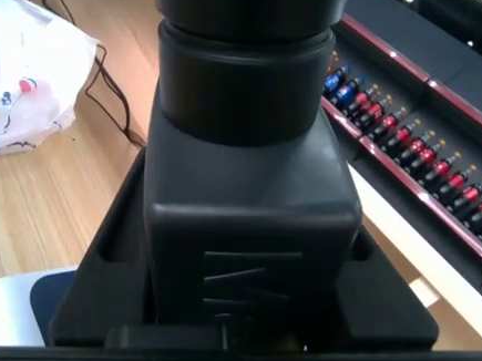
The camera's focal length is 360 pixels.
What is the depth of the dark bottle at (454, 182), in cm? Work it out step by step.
Physical span ≈ 21.6 cm
Edges: (439, 200), (471, 165)
Apparent span = √((471 - 439)² + (200 - 165)²) = 47 px
Depth = focal length · physical span / apparent span = 360 · 21.6 / 47 = 165.4 cm
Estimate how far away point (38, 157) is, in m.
0.329
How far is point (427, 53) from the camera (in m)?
1.943
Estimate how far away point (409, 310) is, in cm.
7.0
